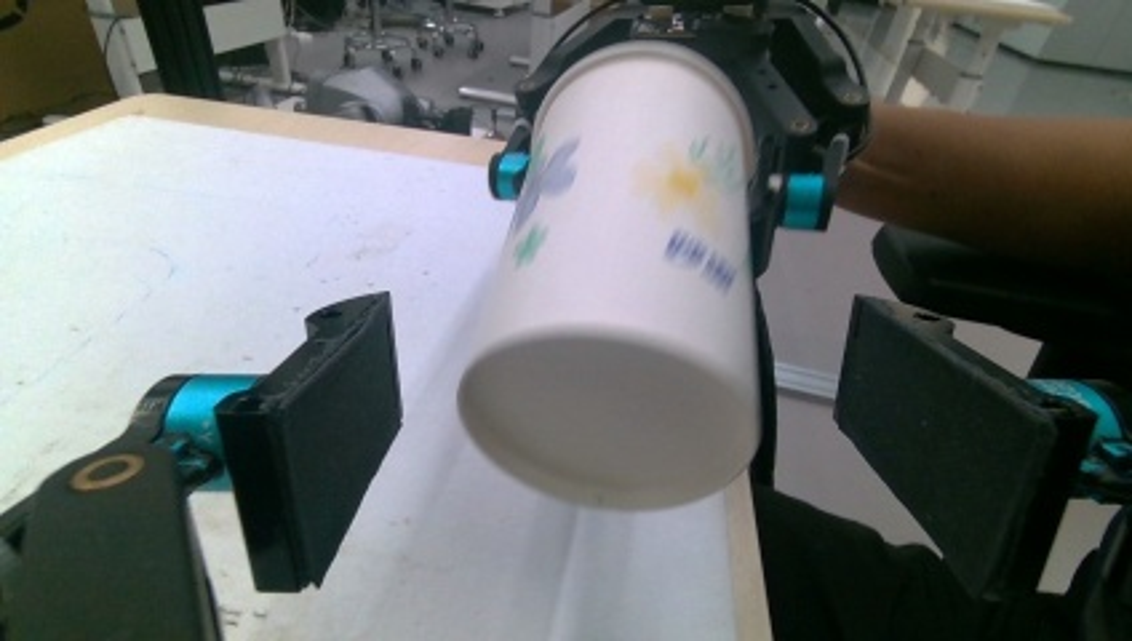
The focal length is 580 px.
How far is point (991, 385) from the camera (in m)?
0.072
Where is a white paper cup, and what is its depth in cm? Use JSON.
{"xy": [610, 396], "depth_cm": 9.8}
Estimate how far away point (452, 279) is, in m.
0.350
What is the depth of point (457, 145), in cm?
54.7
